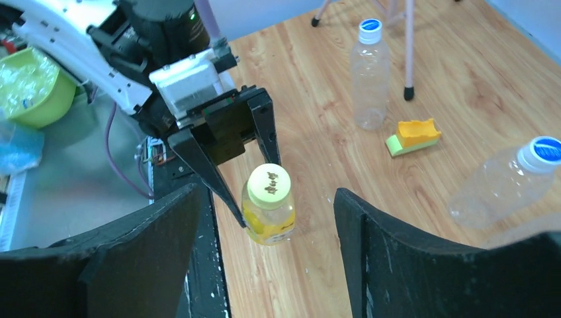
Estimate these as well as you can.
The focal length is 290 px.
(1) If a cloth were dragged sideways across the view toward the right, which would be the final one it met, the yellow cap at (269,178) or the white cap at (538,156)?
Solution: The white cap.
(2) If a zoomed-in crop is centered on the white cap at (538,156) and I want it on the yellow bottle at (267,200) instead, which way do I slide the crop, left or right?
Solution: Left.
